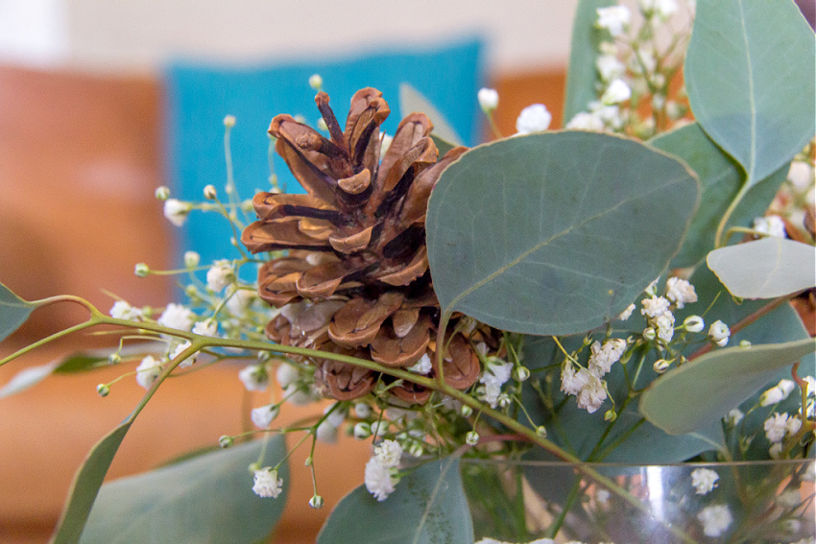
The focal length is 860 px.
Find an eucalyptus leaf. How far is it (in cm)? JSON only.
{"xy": [555, 228], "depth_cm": 18.8}
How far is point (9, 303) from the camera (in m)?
0.212
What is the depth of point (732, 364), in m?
0.180
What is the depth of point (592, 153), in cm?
18.0
